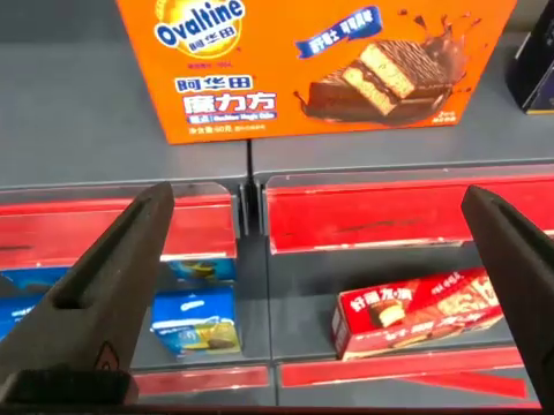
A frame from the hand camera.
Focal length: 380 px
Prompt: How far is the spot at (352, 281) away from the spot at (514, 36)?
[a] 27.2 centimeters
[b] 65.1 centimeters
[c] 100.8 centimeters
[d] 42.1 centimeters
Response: [d] 42.1 centimeters

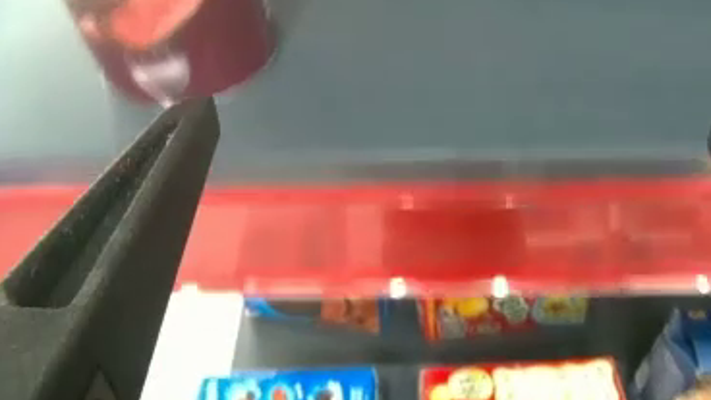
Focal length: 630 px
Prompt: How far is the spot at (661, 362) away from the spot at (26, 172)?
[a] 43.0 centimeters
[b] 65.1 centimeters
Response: [a] 43.0 centimeters

